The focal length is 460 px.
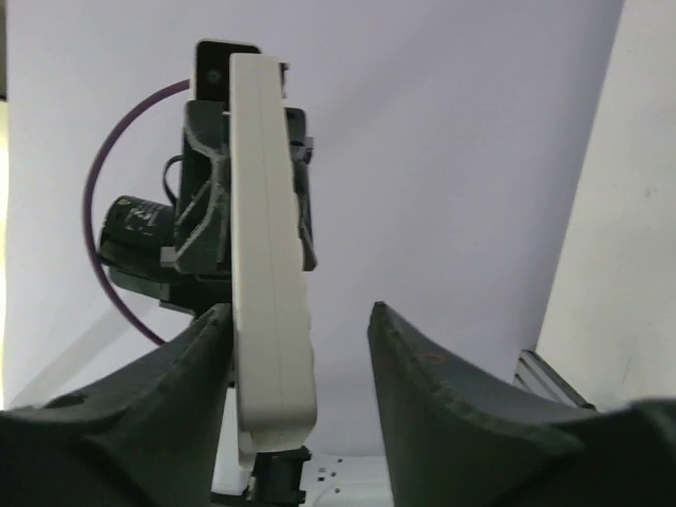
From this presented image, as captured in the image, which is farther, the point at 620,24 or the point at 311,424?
the point at 620,24

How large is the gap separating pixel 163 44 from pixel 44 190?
0.316 meters

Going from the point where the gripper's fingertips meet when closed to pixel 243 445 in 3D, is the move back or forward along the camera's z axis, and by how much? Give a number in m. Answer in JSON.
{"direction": "back", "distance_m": 0.030}

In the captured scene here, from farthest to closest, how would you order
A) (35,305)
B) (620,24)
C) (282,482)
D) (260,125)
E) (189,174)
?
(35,305) > (620,24) > (282,482) > (189,174) > (260,125)

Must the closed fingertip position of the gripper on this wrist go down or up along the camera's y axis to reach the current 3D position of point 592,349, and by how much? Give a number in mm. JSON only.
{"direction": "down", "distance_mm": 100}

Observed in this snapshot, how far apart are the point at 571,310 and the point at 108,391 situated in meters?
0.676

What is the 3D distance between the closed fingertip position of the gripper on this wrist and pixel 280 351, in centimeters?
3.3

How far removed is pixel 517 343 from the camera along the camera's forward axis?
0.782m

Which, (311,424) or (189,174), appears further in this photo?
(189,174)

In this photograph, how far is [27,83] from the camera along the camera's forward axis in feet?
2.320

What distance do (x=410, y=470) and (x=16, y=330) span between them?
924 millimetres

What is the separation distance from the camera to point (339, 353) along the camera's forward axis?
2.602 feet

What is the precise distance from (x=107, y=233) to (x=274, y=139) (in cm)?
20.4

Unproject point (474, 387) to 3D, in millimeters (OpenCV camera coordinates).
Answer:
(24, 24, 82)

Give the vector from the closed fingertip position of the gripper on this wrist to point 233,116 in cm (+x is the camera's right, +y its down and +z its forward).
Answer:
(-2.7, -6.8, 1.3)

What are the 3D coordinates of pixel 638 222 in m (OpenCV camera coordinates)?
(0.338, -0.035, 0.533)

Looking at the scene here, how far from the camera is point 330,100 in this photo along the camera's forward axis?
0.712 metres

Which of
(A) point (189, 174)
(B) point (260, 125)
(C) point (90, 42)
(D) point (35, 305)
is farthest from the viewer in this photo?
(D) point (35, 305)

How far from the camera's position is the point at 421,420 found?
3.31 inches

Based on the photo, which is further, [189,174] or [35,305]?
[35,305]

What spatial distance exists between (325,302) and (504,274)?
0.971ft

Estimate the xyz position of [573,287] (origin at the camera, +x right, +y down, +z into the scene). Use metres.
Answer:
(0.324, 0.048, 0.650)

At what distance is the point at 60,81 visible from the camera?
2.315ft

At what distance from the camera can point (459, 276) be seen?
29.99 inches

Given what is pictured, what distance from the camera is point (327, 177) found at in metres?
0.734

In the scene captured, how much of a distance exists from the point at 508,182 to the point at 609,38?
24.2cm

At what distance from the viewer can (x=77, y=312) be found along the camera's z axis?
2.556 feet
